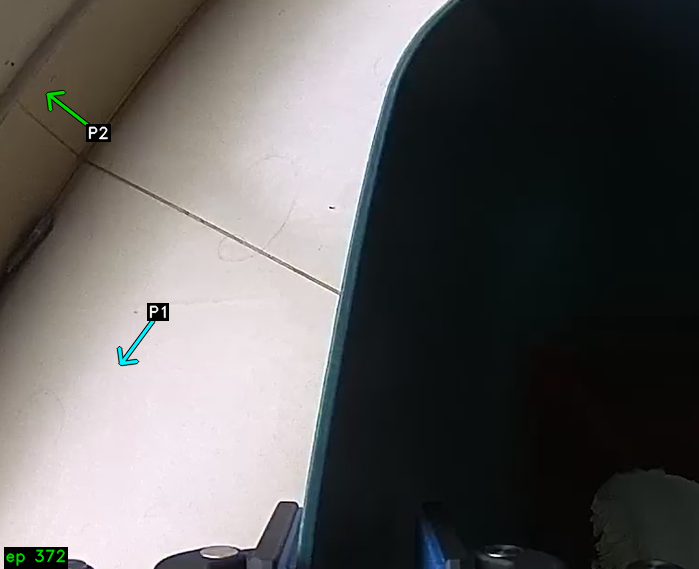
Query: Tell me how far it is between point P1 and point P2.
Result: 24.0 cm
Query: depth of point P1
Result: 48.8 cm
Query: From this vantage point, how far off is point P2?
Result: 53.5 cm
